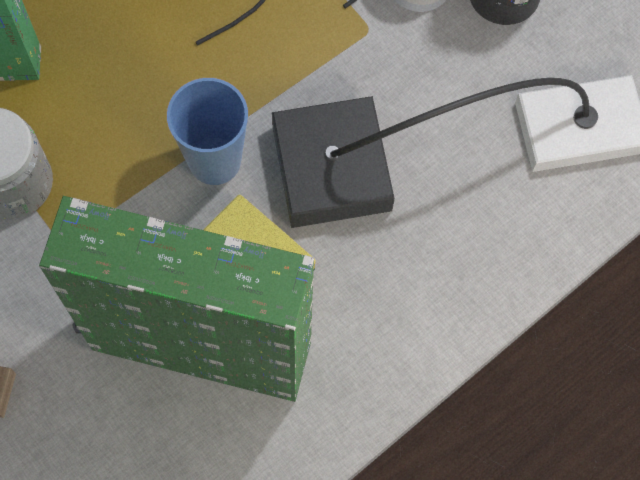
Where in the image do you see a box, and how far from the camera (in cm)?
(183,297), 97.8 cm

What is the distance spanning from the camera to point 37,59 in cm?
132.0

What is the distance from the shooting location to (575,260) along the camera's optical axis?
4.186ft

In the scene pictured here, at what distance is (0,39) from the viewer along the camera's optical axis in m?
1.242

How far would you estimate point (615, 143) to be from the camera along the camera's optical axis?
1.287 m

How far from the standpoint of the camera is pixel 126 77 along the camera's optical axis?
1331 millimetres

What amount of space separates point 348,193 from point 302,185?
0.045 metres

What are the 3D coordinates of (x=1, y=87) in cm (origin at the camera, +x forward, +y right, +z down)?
(132.5, -32.4, -15.5)

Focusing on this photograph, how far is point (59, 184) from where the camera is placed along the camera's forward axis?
4.240 feet

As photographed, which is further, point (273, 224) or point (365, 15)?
point (365, 15)

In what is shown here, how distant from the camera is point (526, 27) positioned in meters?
1.357

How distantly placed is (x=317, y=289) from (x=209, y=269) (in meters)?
0.290

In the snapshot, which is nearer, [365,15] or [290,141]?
[290,141]

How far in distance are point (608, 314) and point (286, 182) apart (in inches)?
39.68

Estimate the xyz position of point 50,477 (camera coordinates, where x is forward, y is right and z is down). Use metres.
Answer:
(1.200, -0.249, 0.219)

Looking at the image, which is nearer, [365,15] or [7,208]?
[7,208]

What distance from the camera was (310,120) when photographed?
1276mm

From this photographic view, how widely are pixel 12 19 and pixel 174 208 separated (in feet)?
0.780
